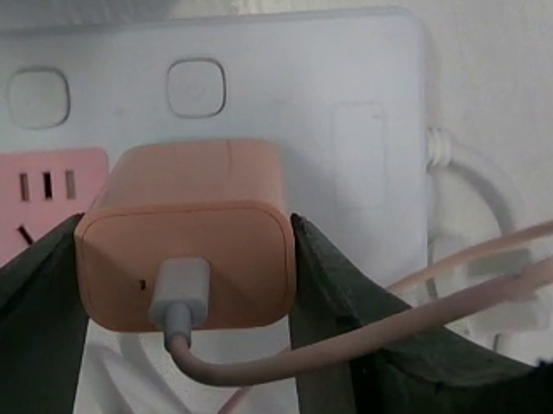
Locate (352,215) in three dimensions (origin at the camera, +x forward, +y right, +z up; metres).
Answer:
(0.183, 0.020, -0.002)

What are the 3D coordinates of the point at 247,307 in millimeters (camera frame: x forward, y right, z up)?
(129, -6, -19)

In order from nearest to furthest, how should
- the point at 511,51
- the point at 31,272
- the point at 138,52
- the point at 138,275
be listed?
the point at 31,272 → the point at 138,275 → the point at 138,52 → the point at 511,51

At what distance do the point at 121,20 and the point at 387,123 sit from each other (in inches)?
3.37

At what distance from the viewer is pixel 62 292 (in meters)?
0.115

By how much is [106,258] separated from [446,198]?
0.409 feet

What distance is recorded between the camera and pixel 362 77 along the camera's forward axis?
0.570ft

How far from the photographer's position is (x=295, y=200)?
18.1 cm

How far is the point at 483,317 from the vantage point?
0.222 meters

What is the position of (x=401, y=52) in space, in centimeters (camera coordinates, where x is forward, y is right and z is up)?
(17.3, 3.2, 4.0)

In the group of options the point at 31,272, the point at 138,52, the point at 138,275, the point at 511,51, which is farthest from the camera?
the point at 511,51

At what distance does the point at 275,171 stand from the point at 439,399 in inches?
4.04

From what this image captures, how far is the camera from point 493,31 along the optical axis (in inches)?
8.04

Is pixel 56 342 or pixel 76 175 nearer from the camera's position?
pixel 56 342

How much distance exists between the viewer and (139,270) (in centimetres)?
12.6

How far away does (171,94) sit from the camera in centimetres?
17.1

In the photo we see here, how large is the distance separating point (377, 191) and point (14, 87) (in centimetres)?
10.1

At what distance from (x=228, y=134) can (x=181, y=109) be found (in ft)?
0.046

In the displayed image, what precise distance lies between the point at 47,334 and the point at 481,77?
15.5cm

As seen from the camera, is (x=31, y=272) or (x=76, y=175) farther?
(x=76, y=175)

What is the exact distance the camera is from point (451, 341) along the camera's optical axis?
3.28 inches

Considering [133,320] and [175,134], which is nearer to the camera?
[133,320]

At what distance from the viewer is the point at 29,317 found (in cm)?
9.5
